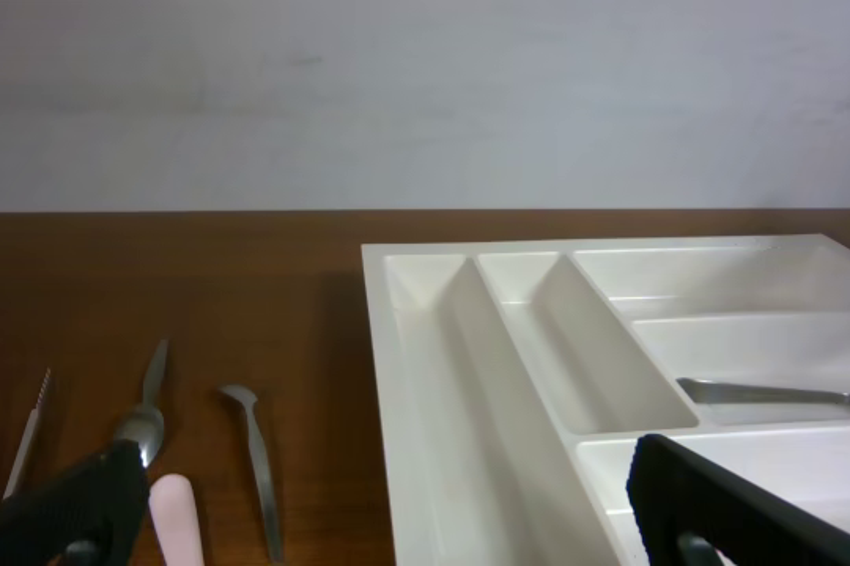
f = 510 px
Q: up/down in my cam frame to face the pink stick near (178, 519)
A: Down.
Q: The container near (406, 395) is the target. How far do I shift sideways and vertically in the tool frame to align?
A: Right: 0.3 in / down: 4.3 in.
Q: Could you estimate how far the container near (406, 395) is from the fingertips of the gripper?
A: 7.6 in.
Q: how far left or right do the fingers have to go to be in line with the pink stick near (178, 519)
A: Left: 4.4 in.
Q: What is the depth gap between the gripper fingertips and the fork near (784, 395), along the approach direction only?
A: 8.4 in.
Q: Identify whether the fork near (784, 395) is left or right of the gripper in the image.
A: Right.
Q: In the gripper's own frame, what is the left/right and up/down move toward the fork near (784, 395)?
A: Right: 10.8 in / down: 6.0 in.
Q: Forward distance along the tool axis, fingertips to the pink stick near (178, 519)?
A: 4.4 in.
